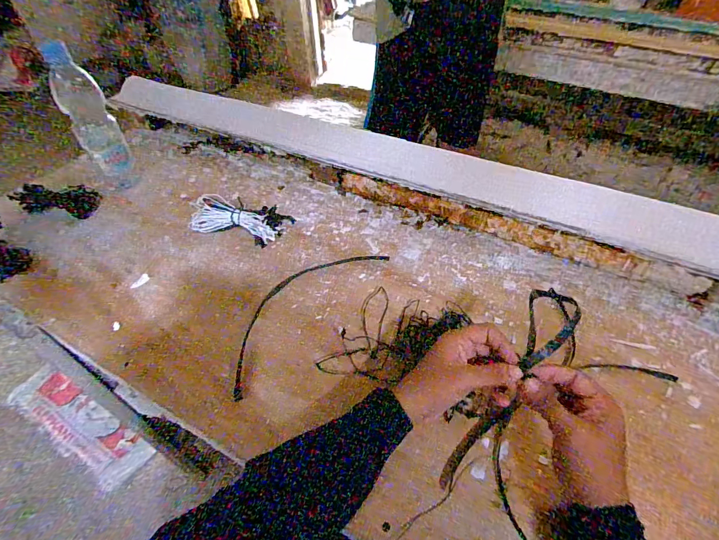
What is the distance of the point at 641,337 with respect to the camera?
494mm

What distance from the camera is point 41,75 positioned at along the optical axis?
1.755 feet

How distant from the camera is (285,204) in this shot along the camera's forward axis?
0.682 metres

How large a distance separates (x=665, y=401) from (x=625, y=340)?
0.082m

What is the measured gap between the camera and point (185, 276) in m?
0.582

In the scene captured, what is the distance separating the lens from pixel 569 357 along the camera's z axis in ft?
1.548

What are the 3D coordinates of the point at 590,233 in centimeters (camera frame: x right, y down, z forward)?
(32.6, -5.1, 54.2)

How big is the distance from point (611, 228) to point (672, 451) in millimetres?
279

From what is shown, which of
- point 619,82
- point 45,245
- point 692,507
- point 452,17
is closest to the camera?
point 692,507

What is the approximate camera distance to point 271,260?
1.972 ft

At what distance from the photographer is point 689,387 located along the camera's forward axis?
44.7cm

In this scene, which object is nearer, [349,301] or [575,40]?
[349,301]

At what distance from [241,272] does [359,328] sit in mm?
211

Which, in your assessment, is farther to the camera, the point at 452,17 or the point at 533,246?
the point at 452,17

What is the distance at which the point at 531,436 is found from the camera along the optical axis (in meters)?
0.400

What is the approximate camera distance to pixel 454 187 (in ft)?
1.966

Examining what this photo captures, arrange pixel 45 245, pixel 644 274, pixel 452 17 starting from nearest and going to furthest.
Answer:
pixel 644 274
pixel 45 245
pixel 452 17

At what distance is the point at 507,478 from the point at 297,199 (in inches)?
20.72

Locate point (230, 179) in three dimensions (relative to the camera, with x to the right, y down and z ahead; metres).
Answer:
(-0.247, -0.173, 0.738)

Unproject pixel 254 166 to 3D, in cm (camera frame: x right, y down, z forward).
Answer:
(-21.2, -20.8, 77.1)

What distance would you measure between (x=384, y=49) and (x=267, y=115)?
43.8 centimetres

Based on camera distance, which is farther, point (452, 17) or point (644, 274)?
point (452, 17)

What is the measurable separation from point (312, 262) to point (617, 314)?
17.00 inches
